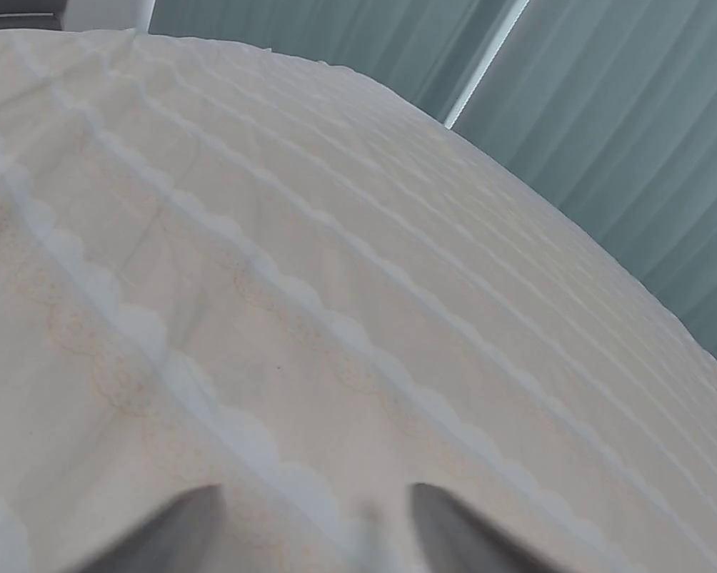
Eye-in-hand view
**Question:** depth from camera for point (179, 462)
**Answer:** 9.7 cm

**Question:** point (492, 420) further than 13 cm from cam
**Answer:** Yep

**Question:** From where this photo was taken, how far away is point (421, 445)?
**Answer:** 14.9 cm

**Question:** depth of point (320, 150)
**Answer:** 34.5 cm

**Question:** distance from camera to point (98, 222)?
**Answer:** 14.7 cm

